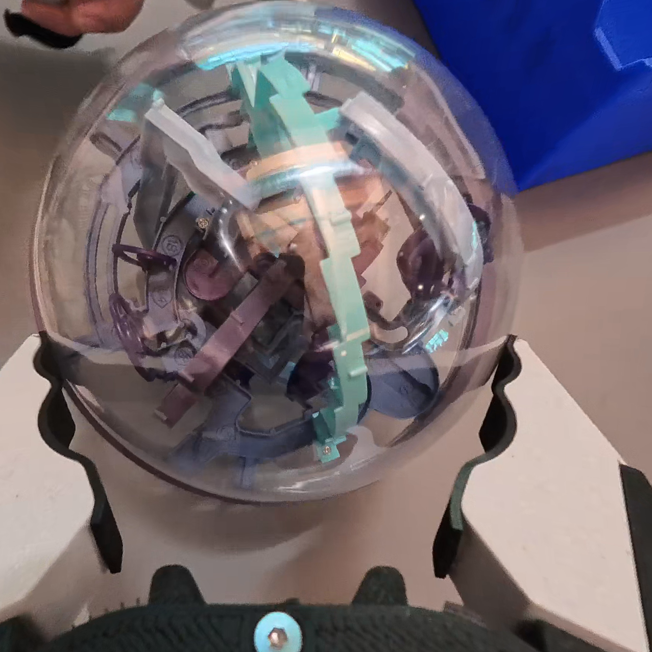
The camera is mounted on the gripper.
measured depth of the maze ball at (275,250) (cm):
9.2
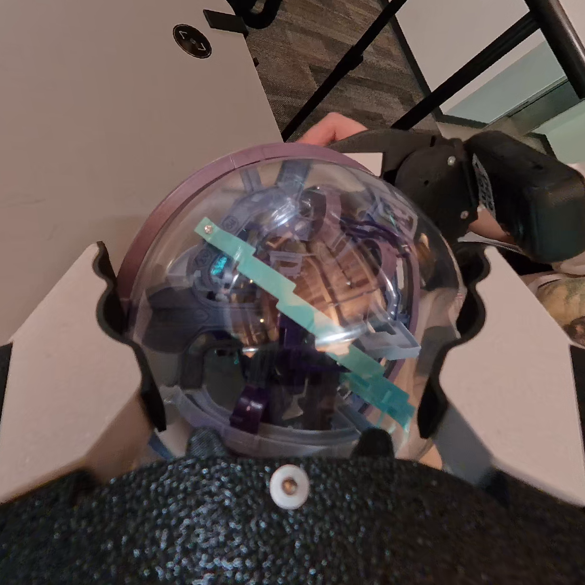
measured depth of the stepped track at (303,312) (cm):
11.0
